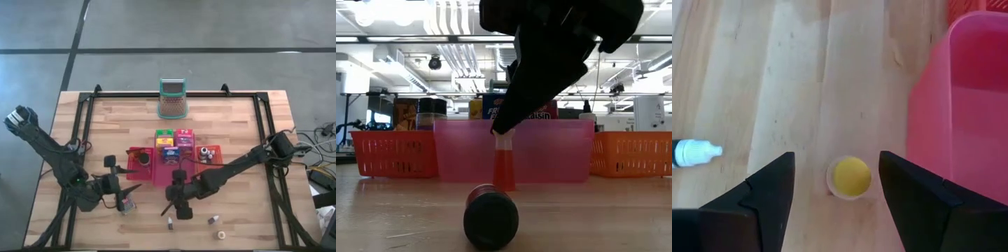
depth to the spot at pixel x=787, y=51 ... 17.4 centimeters
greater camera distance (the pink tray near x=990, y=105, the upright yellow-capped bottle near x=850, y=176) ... the pink tray
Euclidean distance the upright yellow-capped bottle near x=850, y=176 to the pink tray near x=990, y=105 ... 13.9 centimeters
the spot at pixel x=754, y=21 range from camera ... 17.8 centimeters
